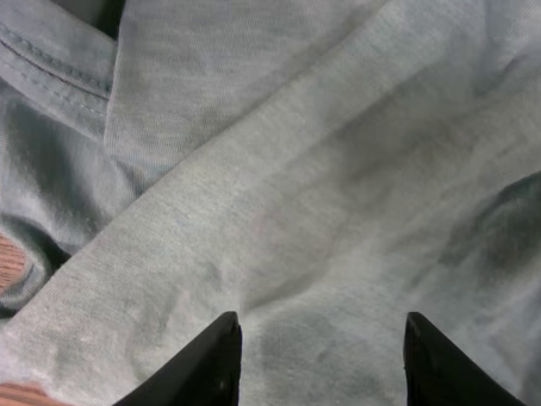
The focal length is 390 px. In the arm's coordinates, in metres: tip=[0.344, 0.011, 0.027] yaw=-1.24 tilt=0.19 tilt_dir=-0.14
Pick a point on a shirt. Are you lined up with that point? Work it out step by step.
Shirt: pixel (361, 158)
Going straight down, the gripper lands at: (313, 263)
Offset right in the image: about 0.015 m
Offset up in the image: about 0.035 m
Image right, in the arm's axes = (cos(yaw), sin(yaw)) = (cos(-1.24), sin(-1.24)) = (0.325, -0.946)
Image up, in the arm's axes = (-sin(yaw), cos(yaw)) = (0.946, 0.325)
Move = offset right * image right + offset up * image up = 0.015 * (0.325, -0.946) + 0.035 * (0.946, 0.325) = (0.038, -0.003) m
New position = tip + move = (0.344, 0.011) + (0.038, -0.003) = (0.382, 0.008) m
Distance to move = sqrt(0.038^2 + (-0.003)^2) = 0.038 m
Lined up (within 0.02 m)? 0.038 >= 0.02, so no
